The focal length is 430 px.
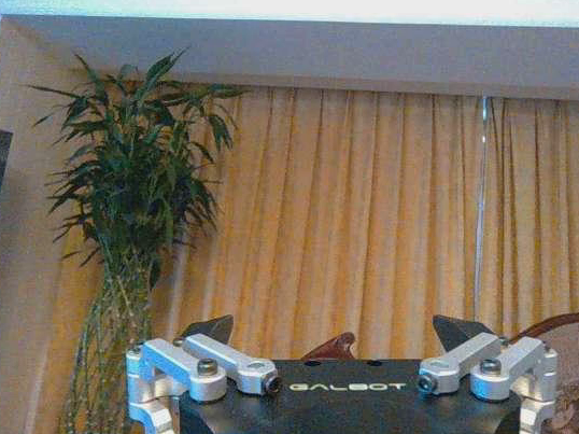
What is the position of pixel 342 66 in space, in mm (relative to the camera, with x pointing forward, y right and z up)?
(2316, 293, 824)

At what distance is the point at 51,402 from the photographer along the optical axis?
2.542 m

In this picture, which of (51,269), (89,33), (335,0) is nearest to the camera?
(335,0)

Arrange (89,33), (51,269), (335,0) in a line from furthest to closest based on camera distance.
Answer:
1. (51,269)
2. (89,33)
3. (335,0)

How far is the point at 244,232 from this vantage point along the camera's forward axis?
259.8cm

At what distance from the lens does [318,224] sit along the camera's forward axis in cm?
254.6

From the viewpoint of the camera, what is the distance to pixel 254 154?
269.3 cm

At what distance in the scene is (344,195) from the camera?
2559 mm

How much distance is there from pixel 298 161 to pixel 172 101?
0.819 metres

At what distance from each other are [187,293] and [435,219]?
153.8 cm

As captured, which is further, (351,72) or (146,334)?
(351,72)

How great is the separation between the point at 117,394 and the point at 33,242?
3.519ft

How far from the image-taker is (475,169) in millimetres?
2474

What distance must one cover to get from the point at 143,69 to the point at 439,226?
1.967 m

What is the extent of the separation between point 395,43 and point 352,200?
907mm

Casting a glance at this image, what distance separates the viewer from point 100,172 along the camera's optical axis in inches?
75.40

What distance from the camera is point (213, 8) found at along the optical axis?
2017mm

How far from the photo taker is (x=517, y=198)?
242.7cm

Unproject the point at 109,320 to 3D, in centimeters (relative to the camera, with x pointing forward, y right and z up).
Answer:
(195.5, -81.6, -47.0)

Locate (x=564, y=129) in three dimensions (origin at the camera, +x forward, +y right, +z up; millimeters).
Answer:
(2482, 1673, 532)

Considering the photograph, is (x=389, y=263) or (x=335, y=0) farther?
(x=389, y=263)

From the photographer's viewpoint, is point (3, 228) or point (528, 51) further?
point (3, 228)

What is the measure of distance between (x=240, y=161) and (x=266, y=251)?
60.1 cm
